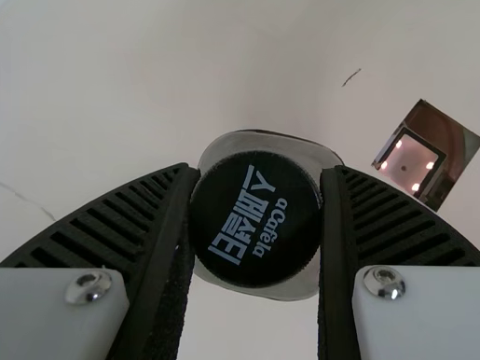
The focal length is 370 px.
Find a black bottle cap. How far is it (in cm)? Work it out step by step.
Pixel: (255, 202)
Endpoints: (255, 151), (255, 286)
Span in the image = 286 - 151 = 135 px
Actual span: about 3.8 cm
Depth = focal length * actual span / span in the image = 370 * 3.8 / 135 = 10.4 cm
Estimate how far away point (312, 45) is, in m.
0.32
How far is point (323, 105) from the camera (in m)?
0.30
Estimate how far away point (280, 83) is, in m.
0.31
